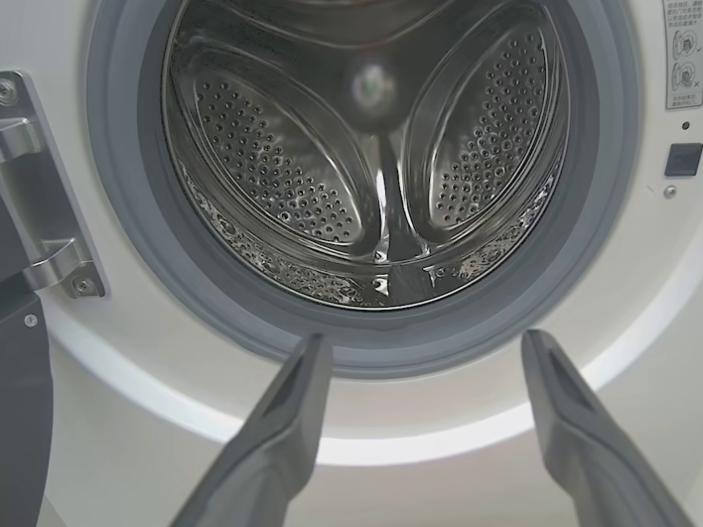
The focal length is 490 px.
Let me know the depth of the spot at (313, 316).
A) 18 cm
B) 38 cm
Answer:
B) 38 cm
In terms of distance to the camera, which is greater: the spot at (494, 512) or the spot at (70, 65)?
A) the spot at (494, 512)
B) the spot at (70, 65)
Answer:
A) the spot at (494, 512)
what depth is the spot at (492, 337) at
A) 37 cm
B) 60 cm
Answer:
A) 37 cm
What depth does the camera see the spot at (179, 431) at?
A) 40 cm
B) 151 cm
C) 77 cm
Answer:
A) 40 cm
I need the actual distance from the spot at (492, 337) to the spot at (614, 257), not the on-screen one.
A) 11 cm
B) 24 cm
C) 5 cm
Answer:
A) 11 cm
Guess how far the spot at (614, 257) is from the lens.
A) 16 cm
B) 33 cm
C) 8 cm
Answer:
B) 33 cm
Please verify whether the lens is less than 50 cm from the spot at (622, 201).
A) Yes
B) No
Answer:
A) Yes
